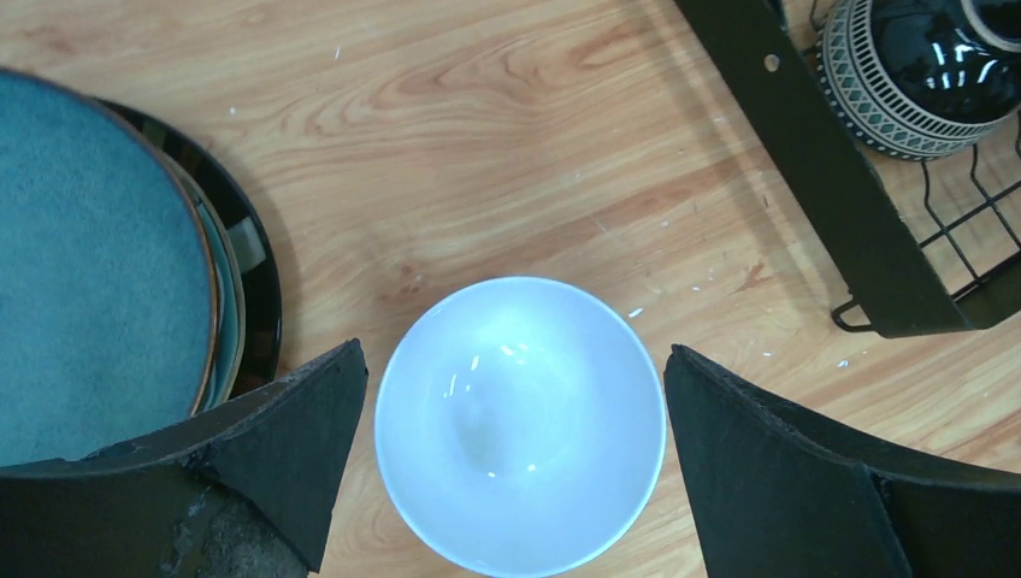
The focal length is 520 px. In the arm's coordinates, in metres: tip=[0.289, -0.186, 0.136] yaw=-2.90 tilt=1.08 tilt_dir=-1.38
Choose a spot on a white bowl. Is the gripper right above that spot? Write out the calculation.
White bowl: pixel (523, 414)
Going straight down, the gripper lands at: (494, 371)
Offset right in the image: about 0.015 m
Offset up in the image: about -0.021 m
Image right, in the arm's axes = (cos(yaw), sin(yaw)) = (cos(-2.90), sin(-2.90)) = (-0.971, -0.239)
Image up, in the arm's axes = (-sin(yaw), cos(yaw)) = (0.239, -0.971)
Move = offset right * image right + offset up * image up = 0.015 * (-0.971, -0.239) + (-0.021) * (0.239, -0.971) = (-0.020, 0.017) m
Target = tip + move = (0.289, -0.186) + (-0.020, 0.017) = (0.269, -0.169) m
Length of the move = sqrt((-0.020)^2 + 0.017^2) = 0.026 m
Lined up (within 0.02 m)? 0.026 >= 0.02, so no
